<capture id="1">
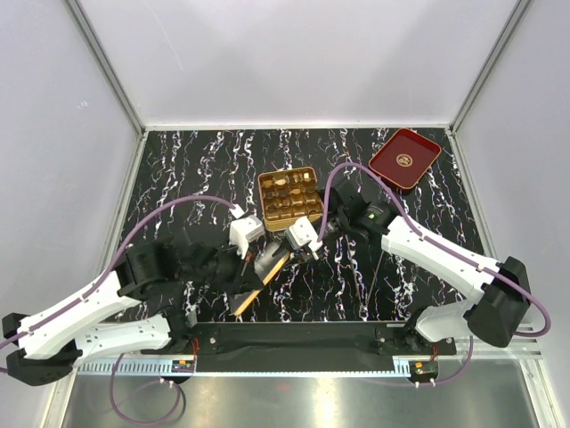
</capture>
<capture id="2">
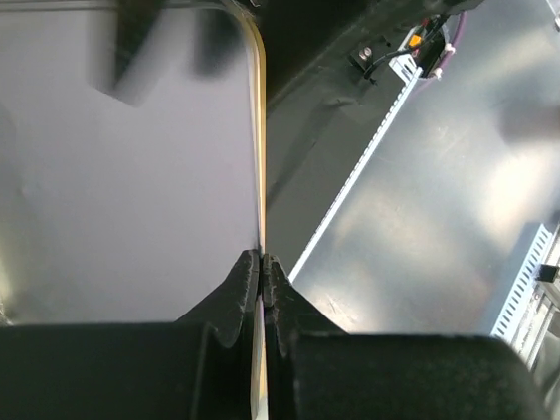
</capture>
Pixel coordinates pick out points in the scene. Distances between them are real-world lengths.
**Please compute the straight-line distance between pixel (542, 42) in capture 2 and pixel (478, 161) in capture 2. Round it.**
around 10 inches

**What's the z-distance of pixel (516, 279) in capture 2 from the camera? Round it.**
around 23 inches

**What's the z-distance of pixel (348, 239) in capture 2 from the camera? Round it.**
around 18 inches

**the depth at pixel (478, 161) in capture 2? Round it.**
around 22 inches

